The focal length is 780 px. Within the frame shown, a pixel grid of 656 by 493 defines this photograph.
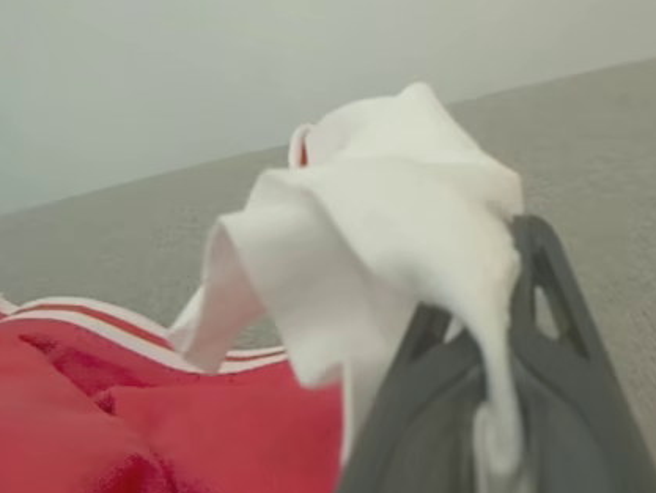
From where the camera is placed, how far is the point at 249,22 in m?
0.568

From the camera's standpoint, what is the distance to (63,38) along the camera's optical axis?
57.5 centimetres

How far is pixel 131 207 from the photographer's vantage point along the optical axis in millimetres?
428

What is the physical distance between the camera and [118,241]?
396mm

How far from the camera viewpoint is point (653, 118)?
372 millimetres

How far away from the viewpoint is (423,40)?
0.573 m

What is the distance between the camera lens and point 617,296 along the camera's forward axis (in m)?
0.255

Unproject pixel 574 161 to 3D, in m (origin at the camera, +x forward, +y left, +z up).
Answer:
(0.348, -0.116, 0.040)

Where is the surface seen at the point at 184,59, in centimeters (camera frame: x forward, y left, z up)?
(58.1, 9.6, 13.2)

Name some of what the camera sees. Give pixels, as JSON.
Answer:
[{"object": "white cloth", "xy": [378, 226]}]

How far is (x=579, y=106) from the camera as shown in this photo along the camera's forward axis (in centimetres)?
40.9
